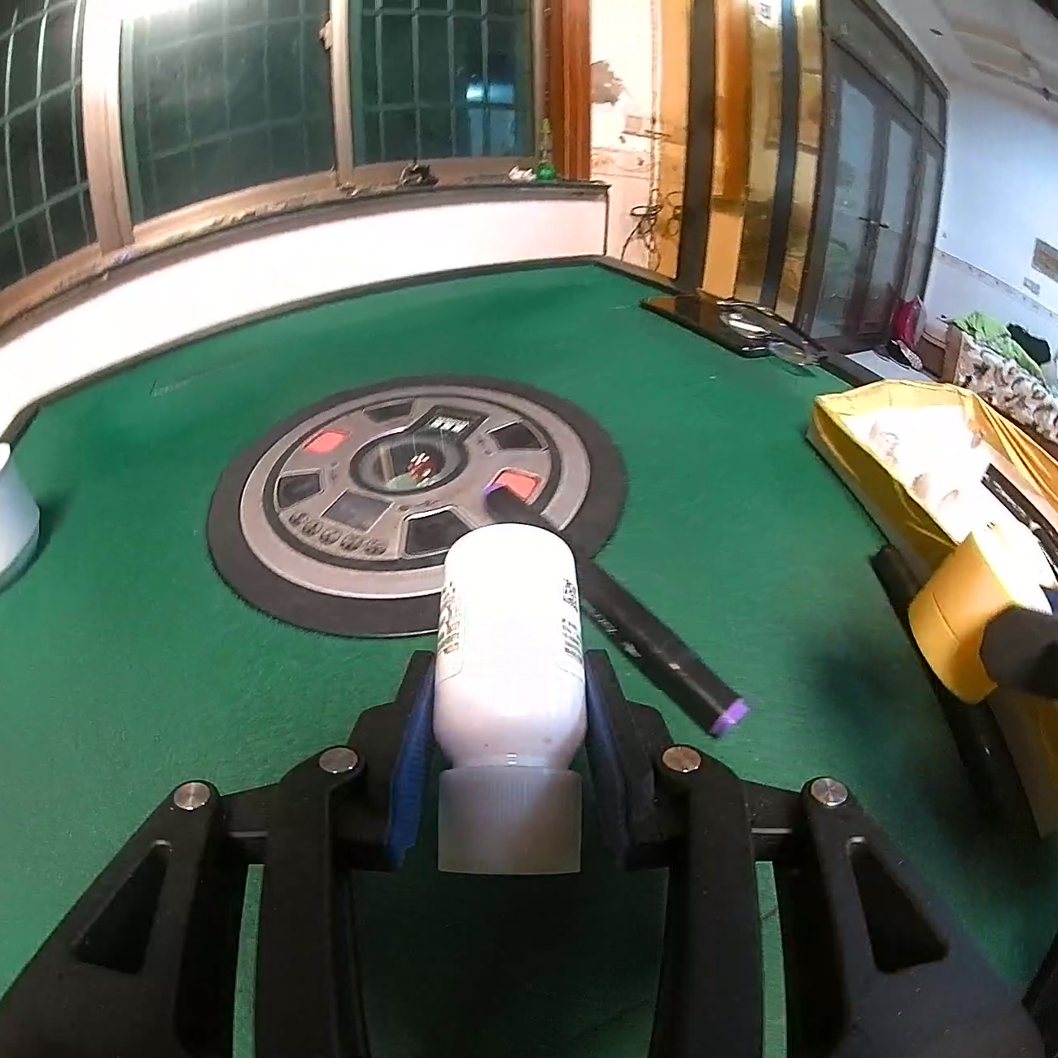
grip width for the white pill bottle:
3.1 cm
